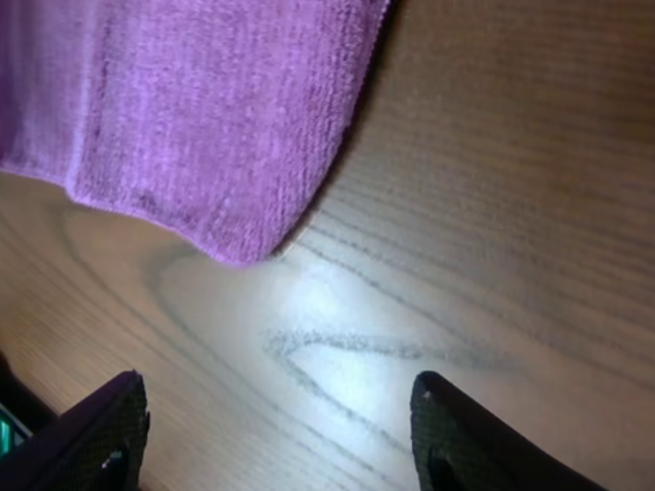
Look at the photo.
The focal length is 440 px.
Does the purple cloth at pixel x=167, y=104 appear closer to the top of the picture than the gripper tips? Yes
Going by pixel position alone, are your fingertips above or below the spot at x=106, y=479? Above
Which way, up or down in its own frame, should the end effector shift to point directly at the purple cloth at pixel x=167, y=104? Up
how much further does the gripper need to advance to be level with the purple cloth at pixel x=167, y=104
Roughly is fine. Roughly 18cm
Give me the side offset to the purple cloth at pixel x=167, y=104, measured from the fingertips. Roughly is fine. 6cm left
